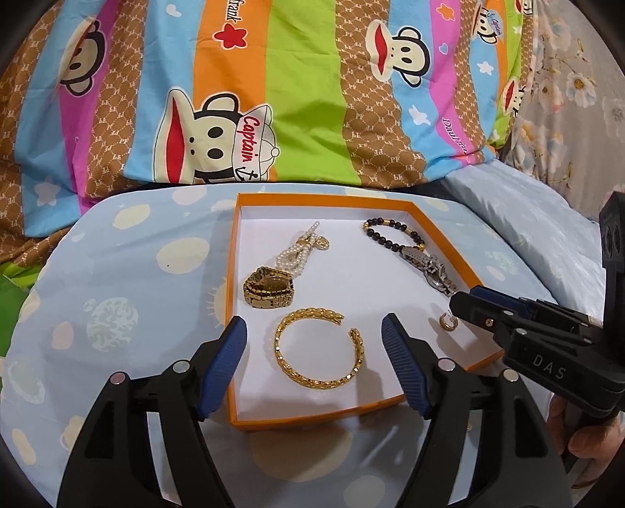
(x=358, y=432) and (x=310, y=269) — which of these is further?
(x=310, y=269)

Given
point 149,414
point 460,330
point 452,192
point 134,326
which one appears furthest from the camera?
point 452,192

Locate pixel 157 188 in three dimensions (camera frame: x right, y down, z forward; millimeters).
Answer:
(-255, -108, 327)

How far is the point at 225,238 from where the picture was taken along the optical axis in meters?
0.219

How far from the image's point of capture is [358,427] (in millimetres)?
110

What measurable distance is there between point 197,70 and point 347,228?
35.8cm

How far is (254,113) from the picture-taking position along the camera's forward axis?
34.9cm

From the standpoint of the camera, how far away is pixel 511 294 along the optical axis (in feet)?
0.696

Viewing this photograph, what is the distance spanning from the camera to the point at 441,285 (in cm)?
20.4

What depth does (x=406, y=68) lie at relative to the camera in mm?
422

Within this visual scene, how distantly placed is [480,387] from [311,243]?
177mm

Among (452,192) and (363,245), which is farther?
(452,192)

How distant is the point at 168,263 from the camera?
18.3 cm

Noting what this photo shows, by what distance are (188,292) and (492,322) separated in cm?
21.3

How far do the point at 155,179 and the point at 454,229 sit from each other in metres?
0.468

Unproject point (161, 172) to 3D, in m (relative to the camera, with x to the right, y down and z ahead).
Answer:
(-0.243, -0.131, 0.316)

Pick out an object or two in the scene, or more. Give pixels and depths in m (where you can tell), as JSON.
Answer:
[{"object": "gold watch", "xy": [268, 288], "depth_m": 0.165}, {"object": "dark beaded bracelet", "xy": [392, 234]}, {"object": "striped cartoon-monkey quilt", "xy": [296, 90], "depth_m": 0.355}, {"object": "pale blue planet-print cushion", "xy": [116, 273], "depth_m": 0.162}, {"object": "folded pearl strand", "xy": [295, 254]}, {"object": "open gold chain-link bangle", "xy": [318, 347]}]

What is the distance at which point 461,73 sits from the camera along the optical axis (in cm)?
47.8
